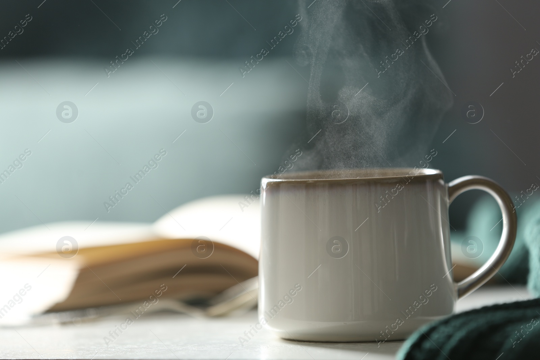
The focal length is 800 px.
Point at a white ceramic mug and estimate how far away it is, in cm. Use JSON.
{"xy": [364, 252], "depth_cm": 34.9}
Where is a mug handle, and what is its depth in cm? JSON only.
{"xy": [504, 238], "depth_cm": 37.6}
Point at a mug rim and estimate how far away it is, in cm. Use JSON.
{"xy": [354, 171], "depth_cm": 40.7}
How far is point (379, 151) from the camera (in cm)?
39.1
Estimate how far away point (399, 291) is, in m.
0.348
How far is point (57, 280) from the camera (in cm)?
47.8
